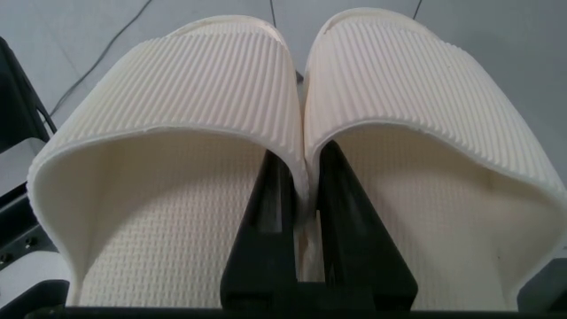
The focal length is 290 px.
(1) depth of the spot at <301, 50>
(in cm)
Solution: 40.2 cm
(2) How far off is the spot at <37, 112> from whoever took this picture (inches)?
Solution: 14.0 in
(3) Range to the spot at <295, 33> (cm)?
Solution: 38.5 cm
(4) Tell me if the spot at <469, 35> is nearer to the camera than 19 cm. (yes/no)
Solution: No
